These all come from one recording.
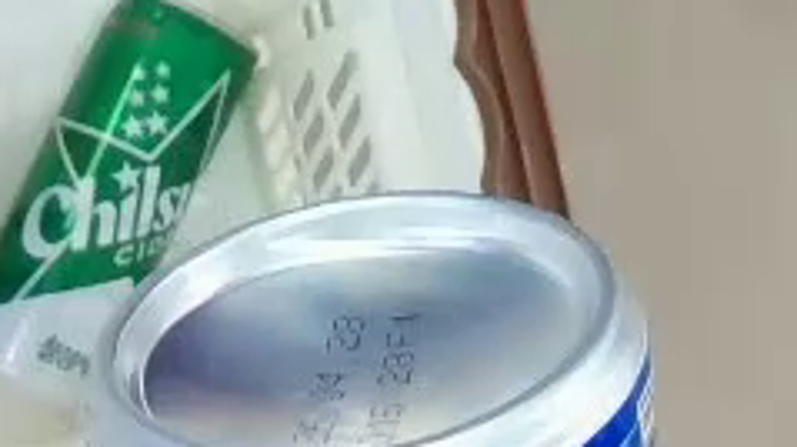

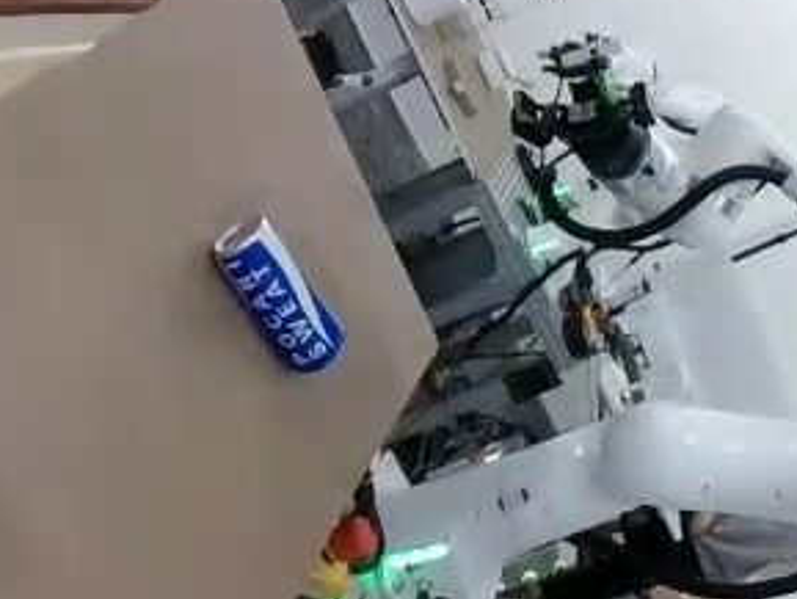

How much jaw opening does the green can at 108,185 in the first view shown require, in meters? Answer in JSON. {"estimate_m": 0.050}
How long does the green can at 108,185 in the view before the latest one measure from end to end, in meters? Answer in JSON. {"estimate_m": 0.127}
